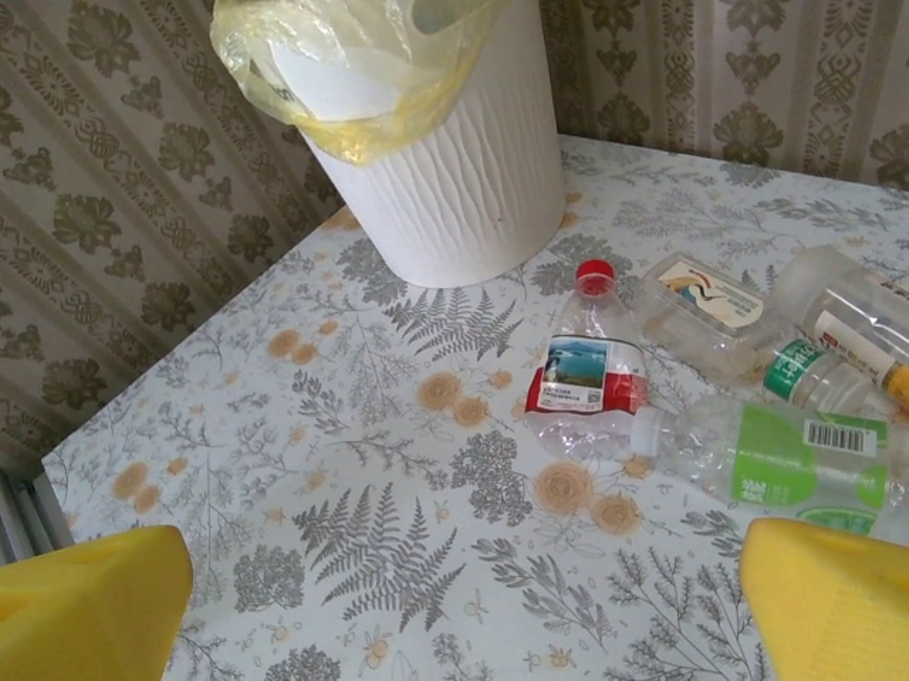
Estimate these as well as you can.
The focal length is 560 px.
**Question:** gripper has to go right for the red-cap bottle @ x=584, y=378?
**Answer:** Yep.

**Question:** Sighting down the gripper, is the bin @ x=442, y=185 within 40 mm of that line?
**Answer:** Yep.

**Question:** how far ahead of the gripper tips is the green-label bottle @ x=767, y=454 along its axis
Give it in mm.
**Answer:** 185

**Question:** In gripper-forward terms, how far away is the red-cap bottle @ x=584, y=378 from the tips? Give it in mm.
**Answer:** 294

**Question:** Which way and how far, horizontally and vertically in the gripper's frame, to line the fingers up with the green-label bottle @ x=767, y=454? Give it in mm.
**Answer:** 176 to the right and 120 down

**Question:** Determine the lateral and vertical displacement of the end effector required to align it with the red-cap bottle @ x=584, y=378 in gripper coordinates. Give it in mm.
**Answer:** 95 to the right and 130 down

